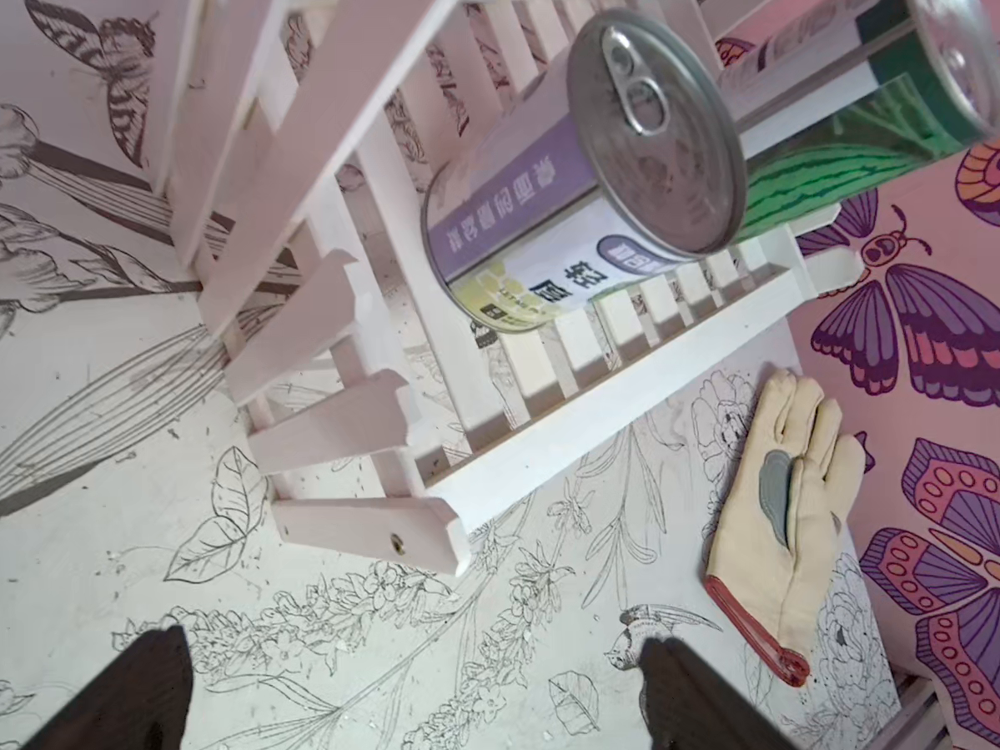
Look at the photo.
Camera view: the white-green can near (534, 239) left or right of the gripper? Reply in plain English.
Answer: Compared with the jaws, the white-green can near (534, 239) is off to the right.
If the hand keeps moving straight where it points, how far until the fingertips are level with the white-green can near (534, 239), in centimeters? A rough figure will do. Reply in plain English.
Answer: The approach-axis offset between the TCP and the white-green can near (534, 239) is 11 centimeters.
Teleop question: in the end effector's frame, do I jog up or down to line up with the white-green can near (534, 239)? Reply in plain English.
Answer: For pointing at the white-green can near (534, 239), the required vertical shift in the end effector's frame is up.
